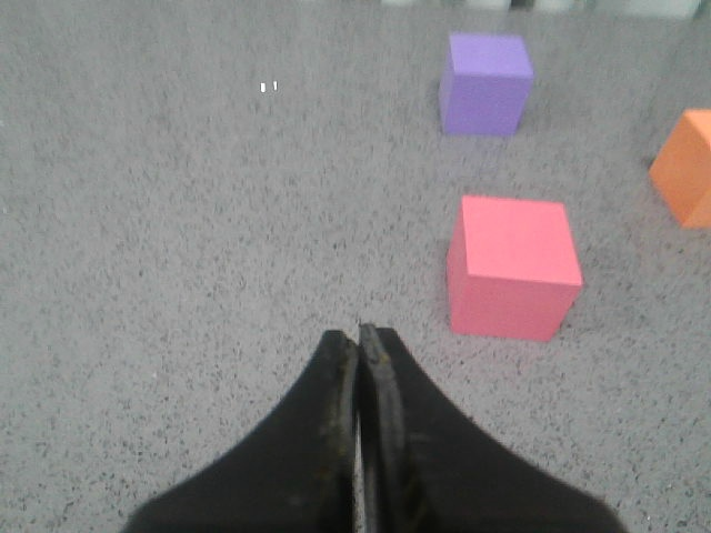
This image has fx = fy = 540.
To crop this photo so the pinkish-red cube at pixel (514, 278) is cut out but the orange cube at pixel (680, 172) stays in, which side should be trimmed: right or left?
left
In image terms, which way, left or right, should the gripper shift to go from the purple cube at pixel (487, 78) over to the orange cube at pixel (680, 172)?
right
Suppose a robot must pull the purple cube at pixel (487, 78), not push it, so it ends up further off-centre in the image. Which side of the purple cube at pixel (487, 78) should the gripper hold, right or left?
right
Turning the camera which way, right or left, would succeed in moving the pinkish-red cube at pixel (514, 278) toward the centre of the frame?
right
